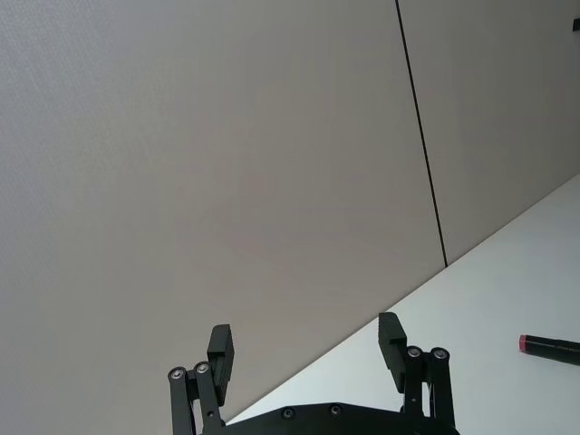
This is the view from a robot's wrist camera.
From the camera's viewpoint, the farther of the spot at <533, 119> and the spot at <192, 95> is the spot at <533, 119>.
From the camera's viewpoint, the farther of the spot at <143, 335> and the spot at <300, 228> is the spot at <300, 228>.
From the camera's viewpoint, the farther of the spot at <53, 314> and the spot at <421, 134> is the spot at <421, 134>.
The range from the camera to the spot at <286, 75> is 349 mm.
The 3D distance between the spot at <53, 314> and the spot at <192, 95> comes to 206 mm.
The spot at <533, 119> lies at a distance from the spot at <286, 75> of about 440 mm.
A string stretched from the spot at <421, 134> to the spot at <300, 228> would measure 207 mm.
